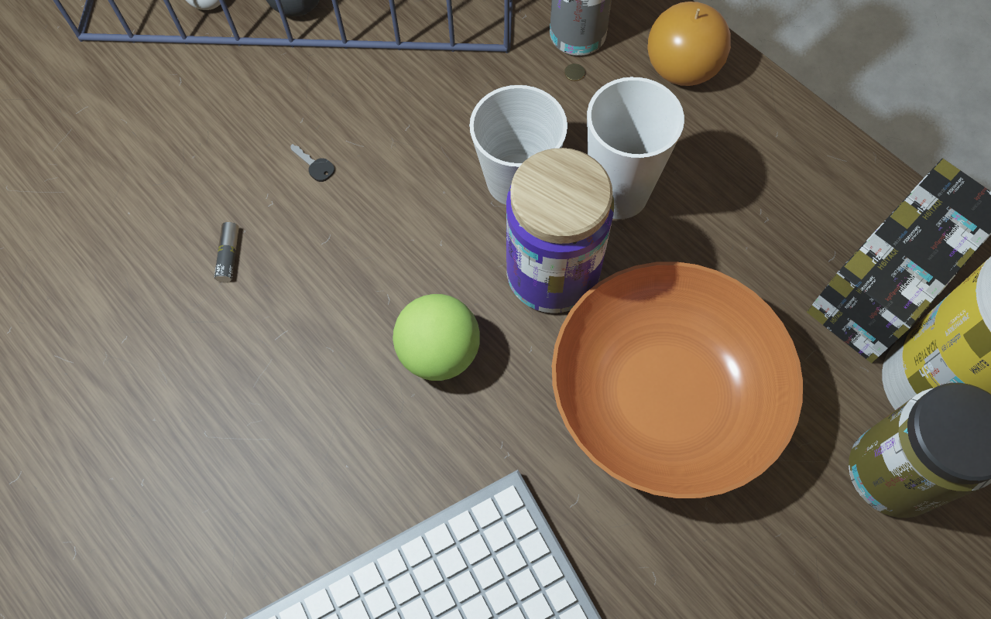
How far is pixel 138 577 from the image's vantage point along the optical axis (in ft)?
2.14

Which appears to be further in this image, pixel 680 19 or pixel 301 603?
pixel 680 19

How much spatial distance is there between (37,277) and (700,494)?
56.4 cm

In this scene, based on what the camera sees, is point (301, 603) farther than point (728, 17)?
No

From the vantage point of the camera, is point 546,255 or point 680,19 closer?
point 546,255

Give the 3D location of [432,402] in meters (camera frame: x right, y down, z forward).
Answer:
(-0.050, 0.073, 0.703)

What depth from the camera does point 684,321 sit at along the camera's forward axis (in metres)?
0.72

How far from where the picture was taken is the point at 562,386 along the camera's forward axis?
2.191 ft

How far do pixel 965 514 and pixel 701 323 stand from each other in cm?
23.7

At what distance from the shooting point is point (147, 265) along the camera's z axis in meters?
0.75

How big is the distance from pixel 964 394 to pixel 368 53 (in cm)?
57.7

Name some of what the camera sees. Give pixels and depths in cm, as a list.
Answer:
- ball (436, 336): 65.6 cm
- jar (925, 452): 56.3 cm

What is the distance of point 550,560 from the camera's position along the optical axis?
2.093 ft

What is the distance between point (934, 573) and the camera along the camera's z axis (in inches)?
25.49

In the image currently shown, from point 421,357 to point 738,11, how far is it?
5.090ft

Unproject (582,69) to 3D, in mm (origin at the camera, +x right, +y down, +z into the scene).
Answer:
(80, -222, 826)

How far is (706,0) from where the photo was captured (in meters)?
1.95

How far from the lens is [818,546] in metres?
0.66
